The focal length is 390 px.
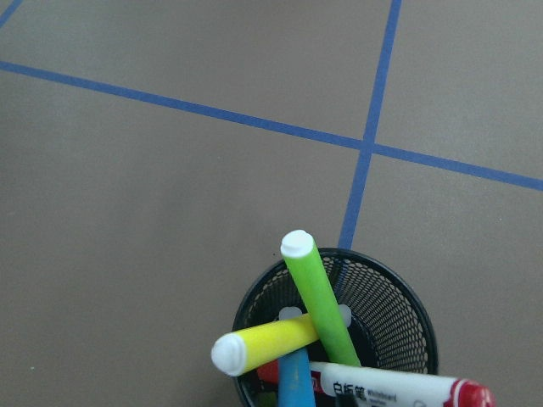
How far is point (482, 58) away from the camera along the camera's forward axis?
38.8cm

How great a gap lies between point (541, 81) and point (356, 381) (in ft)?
1.157

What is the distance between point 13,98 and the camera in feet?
1.298

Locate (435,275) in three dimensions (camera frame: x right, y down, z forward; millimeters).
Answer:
(124, 56, 297)

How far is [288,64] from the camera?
0.399 meters

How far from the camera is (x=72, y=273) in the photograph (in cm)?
31.1

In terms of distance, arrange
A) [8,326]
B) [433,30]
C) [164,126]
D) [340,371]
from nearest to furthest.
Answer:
[340,371]
[8,326]
[164,126]
[433,30]

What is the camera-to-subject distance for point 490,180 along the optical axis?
329mm

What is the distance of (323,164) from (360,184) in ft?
0.120

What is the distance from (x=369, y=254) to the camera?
30.6 cm

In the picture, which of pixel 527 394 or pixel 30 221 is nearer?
pixel 527 394

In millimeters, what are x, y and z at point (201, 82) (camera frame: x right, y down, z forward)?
(-70, -120, 393)

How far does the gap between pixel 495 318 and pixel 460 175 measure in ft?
0.387

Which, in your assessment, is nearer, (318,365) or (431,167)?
(318,365)

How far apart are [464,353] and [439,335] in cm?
1.9

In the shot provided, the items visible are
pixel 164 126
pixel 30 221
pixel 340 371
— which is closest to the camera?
pixel 340 371

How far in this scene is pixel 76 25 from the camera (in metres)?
0.440

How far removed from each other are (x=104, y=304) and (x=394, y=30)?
38.1 cm

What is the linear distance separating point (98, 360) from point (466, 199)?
12.22 inches

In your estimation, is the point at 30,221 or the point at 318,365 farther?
the point at 30,221

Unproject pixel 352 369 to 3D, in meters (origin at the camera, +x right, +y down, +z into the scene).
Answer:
(0.038, 0.079, 0.184)

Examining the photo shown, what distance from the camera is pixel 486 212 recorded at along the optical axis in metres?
0.317

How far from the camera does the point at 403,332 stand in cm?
22.5
